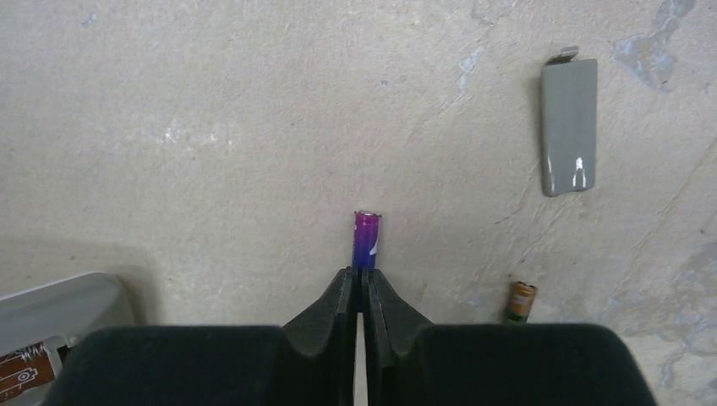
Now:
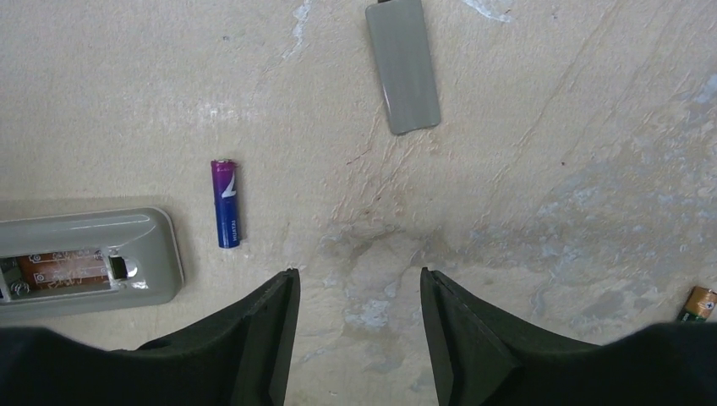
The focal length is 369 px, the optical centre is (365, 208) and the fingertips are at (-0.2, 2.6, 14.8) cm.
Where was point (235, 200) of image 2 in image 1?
[375, 258]
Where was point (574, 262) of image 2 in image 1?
[704, 331]
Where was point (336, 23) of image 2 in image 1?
[501, 78]
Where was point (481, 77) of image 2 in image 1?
[634, 143]
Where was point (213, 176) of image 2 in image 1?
[356, 230]
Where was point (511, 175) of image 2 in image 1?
[653, 241]
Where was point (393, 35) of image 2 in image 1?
[566, 97]
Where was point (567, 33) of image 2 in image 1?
[714, 107]
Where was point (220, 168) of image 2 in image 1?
[366, 222]
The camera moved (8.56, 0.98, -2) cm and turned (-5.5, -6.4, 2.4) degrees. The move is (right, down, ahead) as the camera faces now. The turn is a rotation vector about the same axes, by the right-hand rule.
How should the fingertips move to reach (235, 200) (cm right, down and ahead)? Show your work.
Same point in image 1: (375, 258)
Lens distortion: small
With the camera's turn undone = (375, 258) rotated by (5.5, 6.4, -2.4) degrees = (418, 221)
Parallax in x = 418 - 235 = 183 px
Pixels from centre = 418 - 365 = 53 px
Depth = (focal length * move right - pixels from centre * move ahead) / parallax = (369 * 8.56 - 53 * (-2)) / 183 = (3158.64 - (-106)) / 183 = 3264.64 / 183 = 17.8 cm
Right of the camera = (x - centre x) * depth / focal length = (235 - 365) * 17.8 / 369 = -6.3 cm
Down from the camera = (y - centre y) * depth / focal length = (200 - 208) * 17.8 / 369 = -0.4 cm
From the fingertips = (right, down, depth) - fingertips = (-6.3, -0.4, 17.8) - (-0.2, 2.6, 14.8) = (-6.1, -3.0, 3.0) cm
Is that point where the fingertips would close? no
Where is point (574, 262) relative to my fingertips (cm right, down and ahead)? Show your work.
Same point in image 1: (704, 331)
Lens distortion: small
With the camera's turn undone = (704, 331) rotated by (5.5, 6.4, -2.4) degrees = (783, 289)
Parallax in x = 783 - 574 = 209 px
Pixels from centre = 783 - 365 = 418 px
Depth = (focal length * move right - pixels from centre * move ahead) / parallax = (369 * 8.56 - 418 * (-2)) / 209 = (3158.64 - (-836)) / 209 = 3994.64 / 209 = 19.1 cm
Right of the camera ≈ 11.0 cm
Down from the camera ≈ 2.8 cm
From the fingertips = (right, down, depth) - fingertips = (11.0, 2.8, 19.1) - (-0.2, 2.6, 14.8) = (11.2, 0.2, 4.3) cm
Is that point where the fingertips would close? no
